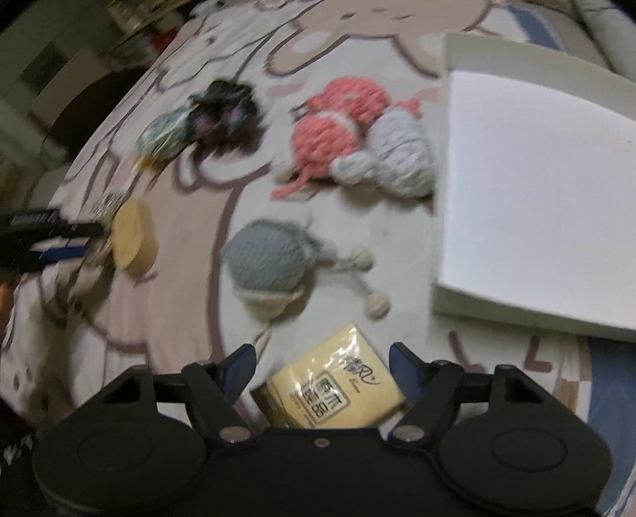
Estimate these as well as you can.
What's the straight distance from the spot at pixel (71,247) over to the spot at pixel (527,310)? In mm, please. Straight line: 364 mm.
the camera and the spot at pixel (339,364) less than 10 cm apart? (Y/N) N.
